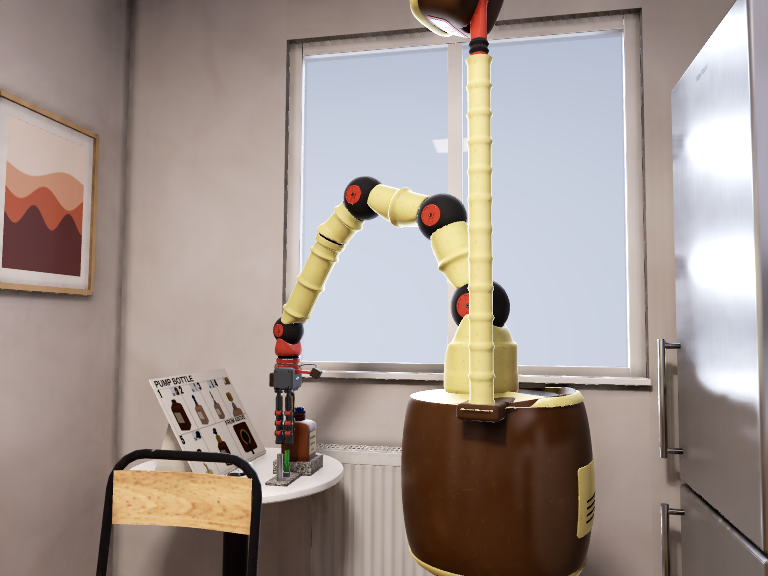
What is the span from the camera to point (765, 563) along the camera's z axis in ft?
3.875

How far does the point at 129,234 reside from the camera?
7.374 feet

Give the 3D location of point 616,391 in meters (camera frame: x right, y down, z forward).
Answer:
(0.724, 0.322, 1.878)

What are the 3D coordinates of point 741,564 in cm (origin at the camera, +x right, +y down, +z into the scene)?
(76.7, 59.3, 129.5)

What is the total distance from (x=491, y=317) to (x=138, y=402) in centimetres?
158.9

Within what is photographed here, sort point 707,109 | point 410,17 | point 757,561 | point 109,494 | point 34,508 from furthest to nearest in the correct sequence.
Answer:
1. point 410,17
2. point 34,508
3. point 707,109
4. point 109,494
5. point 757,561

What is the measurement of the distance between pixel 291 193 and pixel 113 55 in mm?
830

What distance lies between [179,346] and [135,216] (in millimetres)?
517

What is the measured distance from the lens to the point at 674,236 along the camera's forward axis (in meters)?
1.794

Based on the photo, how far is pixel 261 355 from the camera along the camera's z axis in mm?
2116

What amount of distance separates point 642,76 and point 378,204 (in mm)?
1089

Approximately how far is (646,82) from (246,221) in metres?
1.410

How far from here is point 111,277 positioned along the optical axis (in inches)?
85.91

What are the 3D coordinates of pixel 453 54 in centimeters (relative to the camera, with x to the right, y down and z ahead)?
(23.9, -80.4, 207.7)

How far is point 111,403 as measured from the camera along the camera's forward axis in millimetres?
2178

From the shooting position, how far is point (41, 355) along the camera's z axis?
1.851 metres

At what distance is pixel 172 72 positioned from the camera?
2.254 metres

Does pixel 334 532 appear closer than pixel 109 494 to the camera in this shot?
No

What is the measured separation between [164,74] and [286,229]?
76.4cm

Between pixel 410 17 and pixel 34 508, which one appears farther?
pixel 410 17

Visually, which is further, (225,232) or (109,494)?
(225,232)

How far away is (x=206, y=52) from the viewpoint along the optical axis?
7.319ft

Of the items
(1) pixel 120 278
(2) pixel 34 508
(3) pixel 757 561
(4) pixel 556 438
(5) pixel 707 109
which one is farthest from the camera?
(1) pixel 120 278
